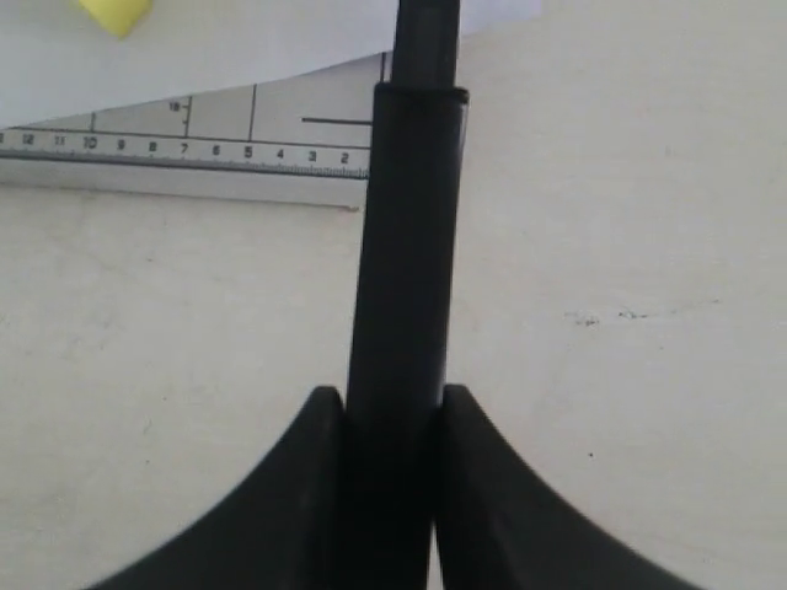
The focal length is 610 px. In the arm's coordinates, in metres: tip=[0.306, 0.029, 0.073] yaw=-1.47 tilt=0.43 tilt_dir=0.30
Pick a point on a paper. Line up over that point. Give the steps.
Paper: at (64, 68)
Spot straight below the gripper: (387, 434)
Gap right in the image: about -0.110 m
Gap up in the image: about 0.102 m
Image right, in the arm's axes = (cos(yaw), sin(yaw)) = (cos(-1.47), sin(-1.47)) = (0.101, -0.995)
Image up, in the arm's axes = (-sin(yaw), cos(yaw)) = (0.995, 0.101)
Move = gap right * image right + gap up * image up = -0.110 * (0.101, -0.995) + 0.102 * (0.995, 0.101) = (0.090, 0.120) m
Target = tip + move = (0.306, 0.029) + (0.090, 0.120) = (0.396, 0.149) m
Distance to move = sqrt(0.090^2 + 0.120^2) = 0.150 m
Lined up to begin with (within 0.02 m)? 0.150 >= 0.02, so no
